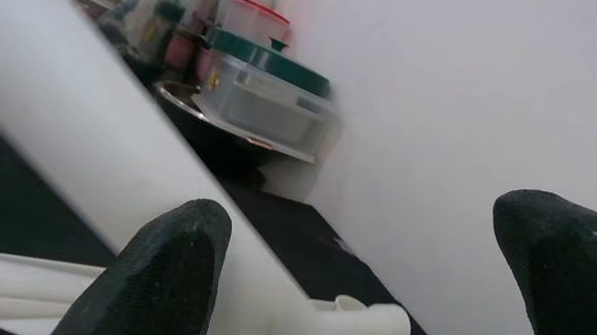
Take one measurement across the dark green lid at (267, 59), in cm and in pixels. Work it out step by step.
Real size ~ 30.8 cm
Opposite edges: (212, 34), (330, 88)
Size in pixels = sqrt((330 - 212)**2 + (88 - 34)**2) = 130 px
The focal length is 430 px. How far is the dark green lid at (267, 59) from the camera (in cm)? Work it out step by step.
Distance = focal length * real size / size in pixels = 430 * 30.8 / 130 = 101.9 cm
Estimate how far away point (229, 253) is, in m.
0.109
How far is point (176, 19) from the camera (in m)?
1.207
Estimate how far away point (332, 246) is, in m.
0.845
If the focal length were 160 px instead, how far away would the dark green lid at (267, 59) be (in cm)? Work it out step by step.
Distance = focal length * real size / size in pixels = 160 * 30.8 / 130 = 37.9 cm
